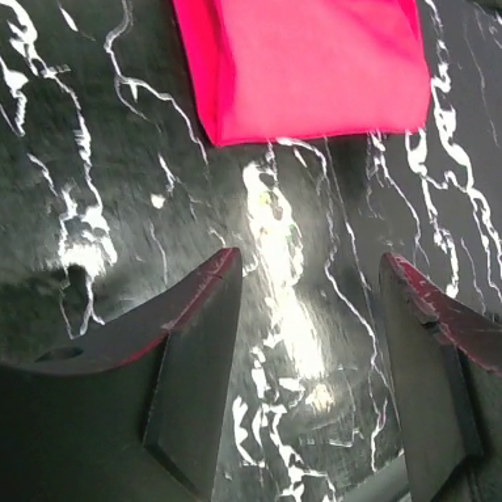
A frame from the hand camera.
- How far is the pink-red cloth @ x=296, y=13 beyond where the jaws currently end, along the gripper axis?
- 6.7 inches along the approach axis.
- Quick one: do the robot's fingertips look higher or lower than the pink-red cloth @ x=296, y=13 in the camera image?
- In the camera image, the robot's fingertips appear lower than the pink-red cloth @ x=296, y=13.
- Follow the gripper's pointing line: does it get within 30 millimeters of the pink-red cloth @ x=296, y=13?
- yes
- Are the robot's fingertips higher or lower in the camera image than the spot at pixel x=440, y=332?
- In the camera image, the robot's fingertips appear higher than the spot at pixel x=440, y=332.
